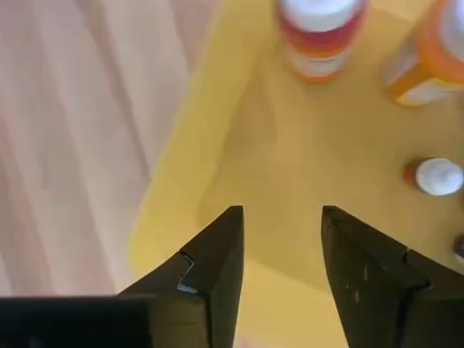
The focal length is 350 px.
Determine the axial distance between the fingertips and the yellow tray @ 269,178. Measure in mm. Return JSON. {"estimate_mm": 98}
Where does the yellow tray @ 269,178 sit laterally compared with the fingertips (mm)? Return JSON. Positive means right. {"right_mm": -3}
